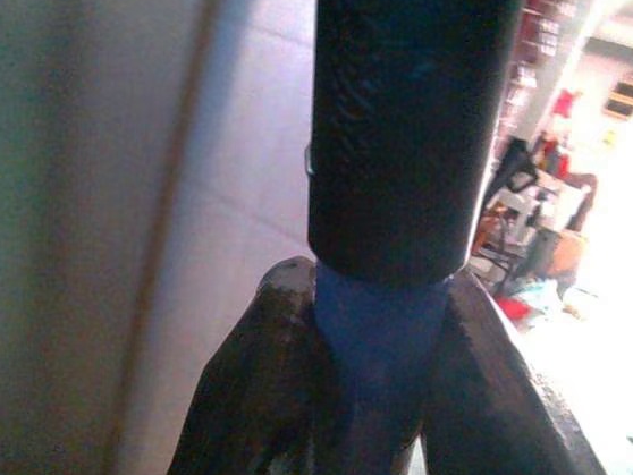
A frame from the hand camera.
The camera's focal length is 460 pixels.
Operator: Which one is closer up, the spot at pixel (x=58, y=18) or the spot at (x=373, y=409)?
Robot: The spot at (x=373, y=409)
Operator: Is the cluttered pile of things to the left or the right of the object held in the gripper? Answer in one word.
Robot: Right
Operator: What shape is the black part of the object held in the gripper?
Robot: It is shaped like a cylinder.
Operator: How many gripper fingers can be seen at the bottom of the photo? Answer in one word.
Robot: Two
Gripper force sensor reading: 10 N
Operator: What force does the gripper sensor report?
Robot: The gripper sensor reports a force of 10 N.
